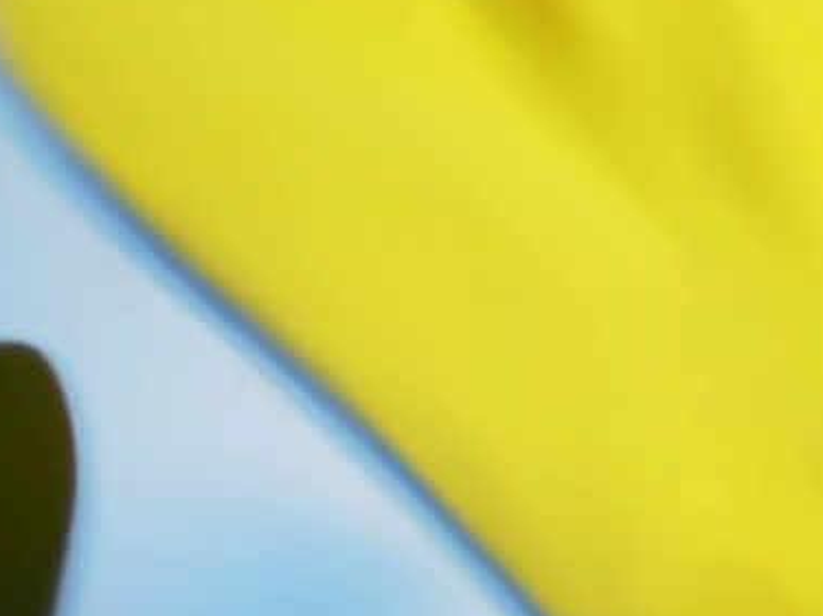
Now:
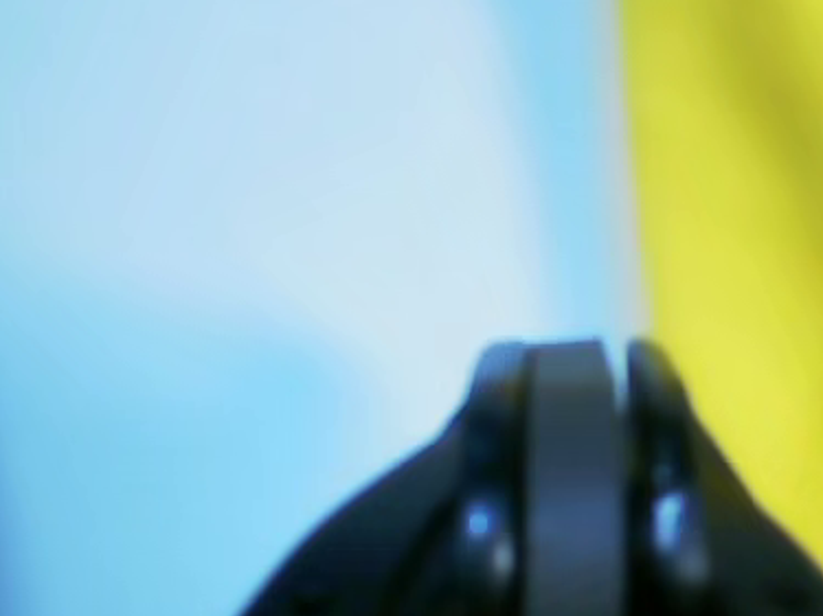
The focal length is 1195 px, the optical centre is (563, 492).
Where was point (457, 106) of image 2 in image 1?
out of view
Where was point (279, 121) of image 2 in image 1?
out of view
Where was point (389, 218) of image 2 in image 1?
out of view
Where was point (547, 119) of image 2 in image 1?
out of view
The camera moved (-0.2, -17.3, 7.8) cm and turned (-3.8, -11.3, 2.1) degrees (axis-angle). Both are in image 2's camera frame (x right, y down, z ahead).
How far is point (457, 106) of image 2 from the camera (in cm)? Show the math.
Match in image 1: out of view, so can't triangulate
Depth by eye ~ 19.9 cm
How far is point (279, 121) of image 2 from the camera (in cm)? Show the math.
Match in image 1: out of view, so can't triangulate
Depth by eye ~ 21.1 cm
